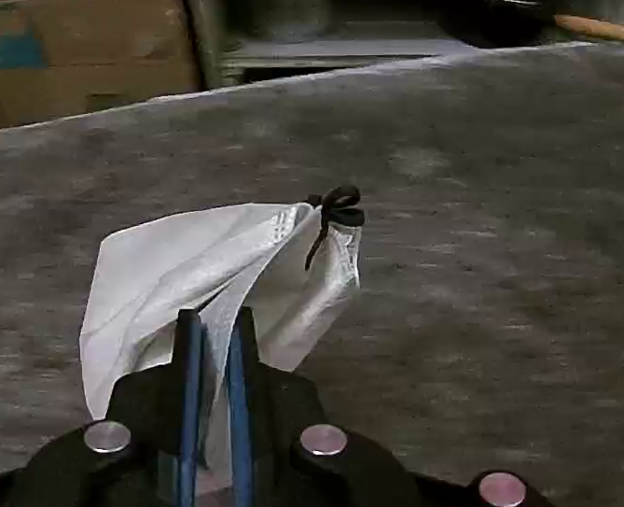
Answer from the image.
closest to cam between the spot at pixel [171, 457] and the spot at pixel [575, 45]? That's the spot at pixel [171, 457].
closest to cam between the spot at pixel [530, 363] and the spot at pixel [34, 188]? That's the spot at pixel [530, 363].
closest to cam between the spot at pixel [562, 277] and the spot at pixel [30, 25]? That's the spot at pixel [562, 277].
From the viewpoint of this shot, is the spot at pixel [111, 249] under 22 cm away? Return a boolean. true
